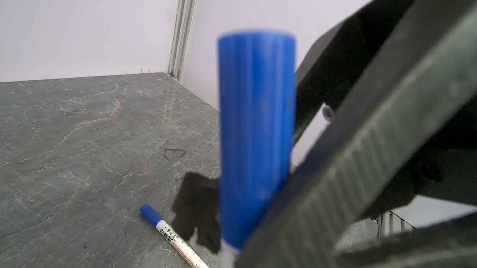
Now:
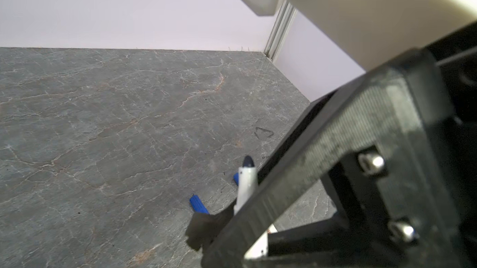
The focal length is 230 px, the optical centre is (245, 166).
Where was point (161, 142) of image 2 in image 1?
[33, 191]
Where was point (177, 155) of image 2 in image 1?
[58, 202]
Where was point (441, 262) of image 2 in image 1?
moved
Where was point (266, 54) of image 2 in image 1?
[170, 73]
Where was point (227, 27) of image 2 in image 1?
[117, 49]
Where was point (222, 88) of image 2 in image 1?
[119, 113]
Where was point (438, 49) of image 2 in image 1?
moved
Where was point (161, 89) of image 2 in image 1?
[31, 126]
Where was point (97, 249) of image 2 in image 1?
out of view
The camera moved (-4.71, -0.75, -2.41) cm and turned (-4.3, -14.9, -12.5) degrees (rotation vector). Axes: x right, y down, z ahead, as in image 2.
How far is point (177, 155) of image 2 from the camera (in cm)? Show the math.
In image 1: (58, 202)
Lens distortion: small
Without the rotation = (58, 202) rotated by (4.3, 14.9, 12.5) degrees = (141, 151)
Parallax in x = 141 - 177 = -36 px
Pixels from centre = 141 - 245 = -104 px
Depth = (focal length * move right - pixels from centre * move ahead) / parallax = (230 * (-4.71) - (-104) * (-2.41)) / (-36) = (-1083.3 - 250.64) / (-36) = -1333.94 / (-36) = 37.1 cm
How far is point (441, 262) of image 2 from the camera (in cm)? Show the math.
In image 1: it moved, so can't triangulate
Estimated depth: about 6.2 cm
